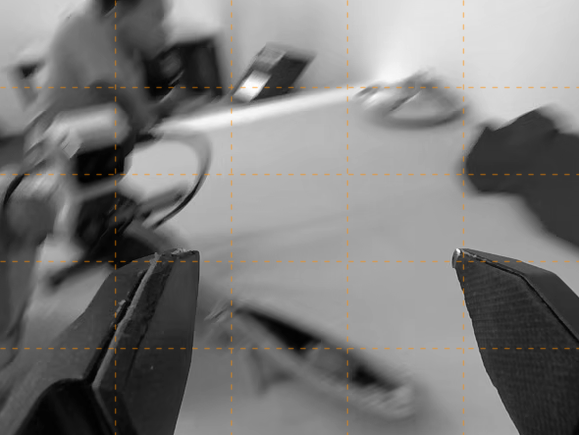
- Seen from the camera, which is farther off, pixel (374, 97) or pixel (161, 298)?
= pixel (374, 97)
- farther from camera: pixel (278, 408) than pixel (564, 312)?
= yes
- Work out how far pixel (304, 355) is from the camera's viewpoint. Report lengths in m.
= 0.290
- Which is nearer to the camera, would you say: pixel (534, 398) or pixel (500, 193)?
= pixel (534, 398)
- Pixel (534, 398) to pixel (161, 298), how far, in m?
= 0.071
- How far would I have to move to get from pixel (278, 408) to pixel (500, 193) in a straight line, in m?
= 0.418
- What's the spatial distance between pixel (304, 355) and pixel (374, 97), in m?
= 0.682
